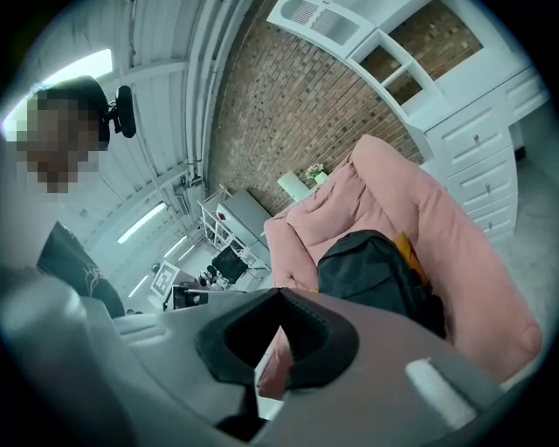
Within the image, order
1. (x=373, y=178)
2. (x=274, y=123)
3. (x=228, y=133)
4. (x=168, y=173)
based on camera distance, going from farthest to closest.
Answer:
(x=168, y=173)
(x=228, y=133)
(x=274, y=123)
(x=373, y=178)

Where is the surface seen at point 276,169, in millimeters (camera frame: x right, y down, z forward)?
(-27, -697, 1673)

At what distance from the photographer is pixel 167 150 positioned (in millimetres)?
1703

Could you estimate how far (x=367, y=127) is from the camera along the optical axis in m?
0.815

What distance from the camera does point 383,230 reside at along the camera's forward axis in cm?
38.8

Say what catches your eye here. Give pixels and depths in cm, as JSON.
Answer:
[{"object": "backpack", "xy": [376, 271], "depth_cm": 24.8}]

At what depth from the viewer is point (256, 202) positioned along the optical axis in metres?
2.270

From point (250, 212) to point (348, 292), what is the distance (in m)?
1.990

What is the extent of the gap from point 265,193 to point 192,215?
10.544 feet

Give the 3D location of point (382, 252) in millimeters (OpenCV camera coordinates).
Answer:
(224, 66, 238)

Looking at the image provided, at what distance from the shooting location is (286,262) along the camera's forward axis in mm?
549

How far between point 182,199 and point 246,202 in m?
1.914

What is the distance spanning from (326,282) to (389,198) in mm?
327

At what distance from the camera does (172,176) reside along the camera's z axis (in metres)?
2.074

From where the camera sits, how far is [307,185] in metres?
1.560

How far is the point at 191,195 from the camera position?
9.970ft

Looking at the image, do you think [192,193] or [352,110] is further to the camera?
[192,193]

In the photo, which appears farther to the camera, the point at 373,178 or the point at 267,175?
the point at 267,175
